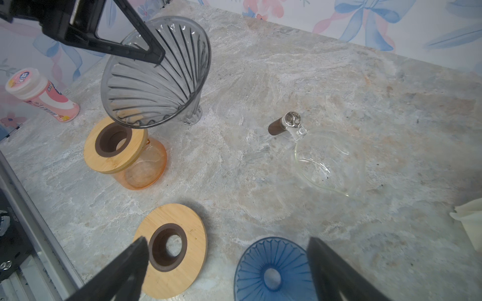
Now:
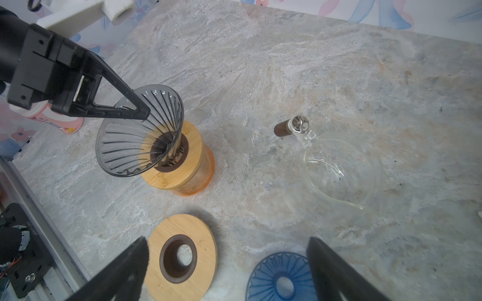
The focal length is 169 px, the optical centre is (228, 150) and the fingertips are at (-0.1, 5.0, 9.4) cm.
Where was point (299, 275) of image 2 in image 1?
[287, 265]
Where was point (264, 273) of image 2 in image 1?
[252, 265]
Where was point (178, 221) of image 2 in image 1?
[169, 210]
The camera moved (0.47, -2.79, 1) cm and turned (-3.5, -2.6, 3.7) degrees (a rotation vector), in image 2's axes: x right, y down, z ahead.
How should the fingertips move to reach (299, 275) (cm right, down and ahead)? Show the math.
In image 1: (287, 265)
Lens distortion: small
Corrected for the turn = (287, 265) rotated by (3.5, 2.6, -3.7) degrees = (300, 248)
Shift in y = 248 - 275 = -27 px
Pixels from centre = 248 - 150 = 98 px
Depth = (focal length * move down - pixels from centre * move ahead) / shift = (169 * (-2.79) - 98 * 1) / (-27) = (-471.51 - 98) / (-27) = -569.51 / (-27) = 21.1 cm
Right of the camera ~ 9.0 cm
Down from the camera ~ 14.8 cm
From the fingertips = (right, down, depth) - fingertips = (9.0, 14.8, 21.1) - (-0.1, 5.0, 9.4) = (9.1, 9.8, 11.7) cm
Is that point where the fingertips would close? no
